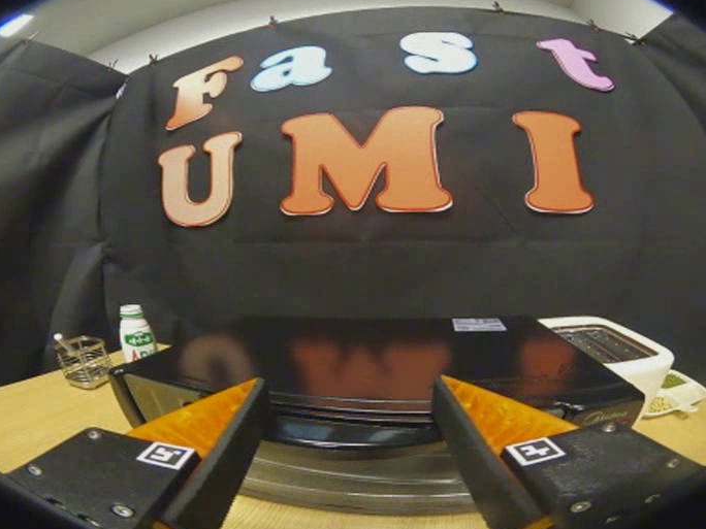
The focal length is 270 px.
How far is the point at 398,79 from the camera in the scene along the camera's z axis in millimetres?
612

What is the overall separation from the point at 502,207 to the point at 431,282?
0.267m

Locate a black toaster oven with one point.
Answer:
(363, 364)

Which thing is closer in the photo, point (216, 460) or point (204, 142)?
point (216, 460)

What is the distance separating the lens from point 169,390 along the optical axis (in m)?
0.164

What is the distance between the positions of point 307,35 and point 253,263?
756mm

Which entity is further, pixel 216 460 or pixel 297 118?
pixel 297 118

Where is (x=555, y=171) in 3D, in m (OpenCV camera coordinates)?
(0.541, -0.246, 0.538)

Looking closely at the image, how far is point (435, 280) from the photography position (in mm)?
650

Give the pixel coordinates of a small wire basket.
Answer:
(82, 361)

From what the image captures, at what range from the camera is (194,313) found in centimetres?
69.8

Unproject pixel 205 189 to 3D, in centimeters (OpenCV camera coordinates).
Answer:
(-41.8, -21.5, 66.4)

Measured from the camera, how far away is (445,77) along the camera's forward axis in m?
0.588

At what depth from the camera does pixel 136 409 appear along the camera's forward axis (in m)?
0.169

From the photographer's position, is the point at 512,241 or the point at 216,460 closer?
the point at 216,460

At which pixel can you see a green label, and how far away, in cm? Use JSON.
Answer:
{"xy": [136, 337], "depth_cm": 34.3}

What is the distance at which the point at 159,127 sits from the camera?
2.104ft

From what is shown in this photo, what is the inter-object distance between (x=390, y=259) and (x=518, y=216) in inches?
14.09

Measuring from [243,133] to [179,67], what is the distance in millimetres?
485

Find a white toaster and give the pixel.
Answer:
(616, 349)

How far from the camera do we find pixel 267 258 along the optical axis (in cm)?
68.3

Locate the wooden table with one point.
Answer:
(12,416)
